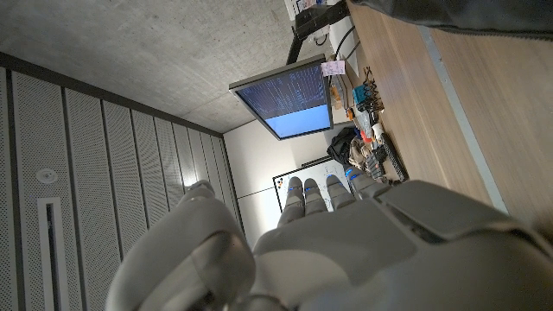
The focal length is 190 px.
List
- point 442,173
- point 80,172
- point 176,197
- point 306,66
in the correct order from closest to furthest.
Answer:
point 442,173
point 306,66
point 80,172
point 176,197

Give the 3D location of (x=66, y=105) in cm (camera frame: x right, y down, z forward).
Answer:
(-130.1, -33.6, 117.9)

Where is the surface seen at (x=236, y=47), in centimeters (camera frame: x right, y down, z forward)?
(-29.6, -77.7, 138.1)

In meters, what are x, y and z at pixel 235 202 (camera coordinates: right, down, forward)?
(-0.572, 0.470, 2.611)

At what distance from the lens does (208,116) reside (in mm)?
2198

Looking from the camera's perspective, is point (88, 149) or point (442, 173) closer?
point (442, 173)

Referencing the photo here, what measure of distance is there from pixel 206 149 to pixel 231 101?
0.663 m

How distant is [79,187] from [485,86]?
1678mm

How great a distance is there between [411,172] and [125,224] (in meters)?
1.627

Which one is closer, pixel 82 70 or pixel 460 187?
pixel 460 187

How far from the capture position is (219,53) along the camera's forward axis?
1391 mm

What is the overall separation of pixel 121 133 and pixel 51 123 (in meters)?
0.368

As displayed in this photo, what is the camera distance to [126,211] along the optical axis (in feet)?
4.343

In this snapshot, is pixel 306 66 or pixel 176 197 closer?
pixel 306 66

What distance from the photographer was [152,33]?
3.668 feet

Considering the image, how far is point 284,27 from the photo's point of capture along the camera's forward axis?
4.357ft

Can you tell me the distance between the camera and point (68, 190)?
1.081 m

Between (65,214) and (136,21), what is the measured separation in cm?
104.0

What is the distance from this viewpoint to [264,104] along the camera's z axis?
895mm

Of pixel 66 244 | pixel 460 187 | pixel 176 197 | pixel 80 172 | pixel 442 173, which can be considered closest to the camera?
pixel 460 187

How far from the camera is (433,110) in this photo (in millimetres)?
299

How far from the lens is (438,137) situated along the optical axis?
30.9 centimetres

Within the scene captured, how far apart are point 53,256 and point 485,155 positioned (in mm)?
1619
